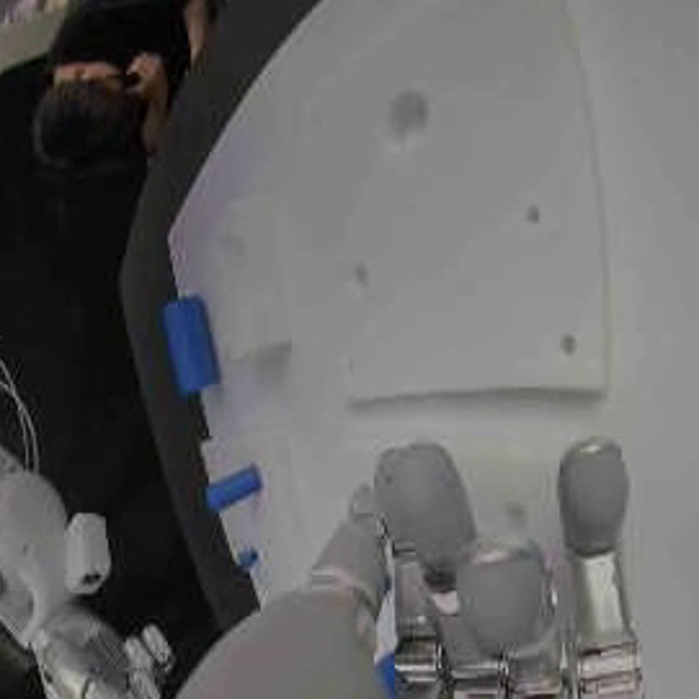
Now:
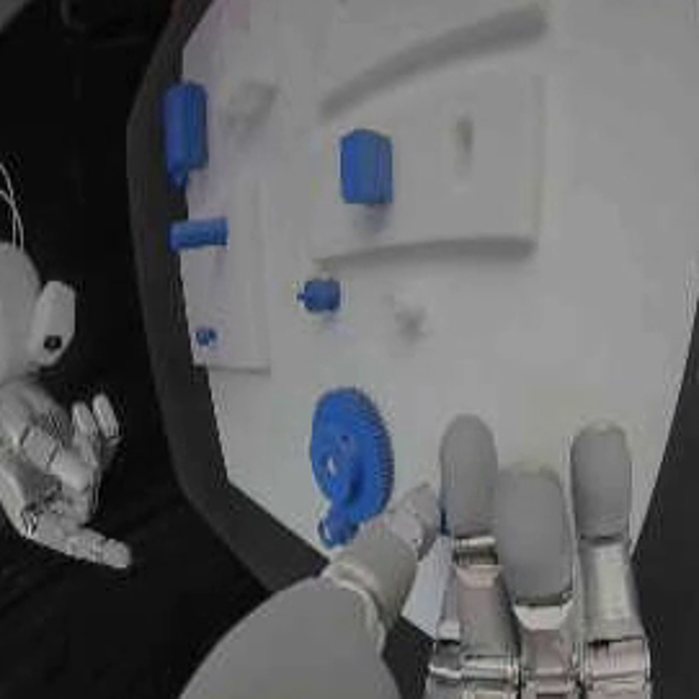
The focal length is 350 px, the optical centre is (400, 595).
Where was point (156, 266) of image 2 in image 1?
[172, 439]
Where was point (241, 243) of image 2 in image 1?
[275, 495]
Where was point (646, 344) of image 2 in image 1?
out of view
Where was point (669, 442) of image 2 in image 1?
out of view
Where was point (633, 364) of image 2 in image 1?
out of view
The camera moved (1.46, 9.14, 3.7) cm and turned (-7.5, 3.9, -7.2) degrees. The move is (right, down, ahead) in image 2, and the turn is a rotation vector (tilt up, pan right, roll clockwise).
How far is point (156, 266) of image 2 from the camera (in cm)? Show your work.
In image 1: (172, 439)
Lens distortion: too large to triangulate
Depth by eye ≈ 32.3 cm
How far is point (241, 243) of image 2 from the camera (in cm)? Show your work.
In image 1: (275, 495)
Lens distortion: too large to triangulate
Depth by eye ≈ 17.0 cm
